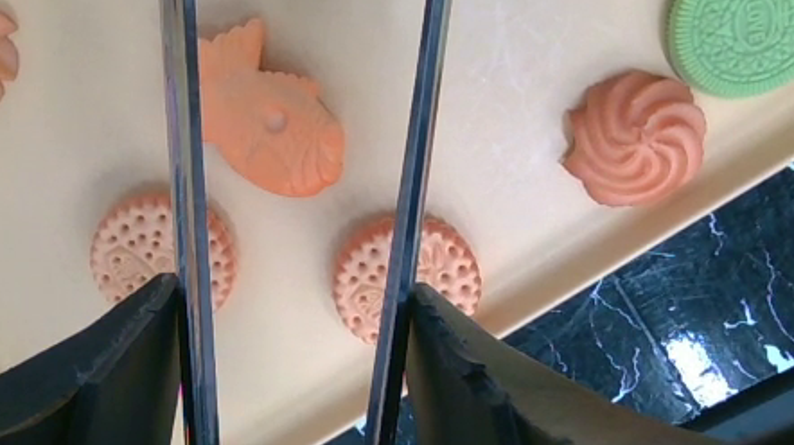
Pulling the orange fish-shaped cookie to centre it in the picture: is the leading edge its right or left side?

right

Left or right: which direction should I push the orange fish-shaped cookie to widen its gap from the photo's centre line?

left

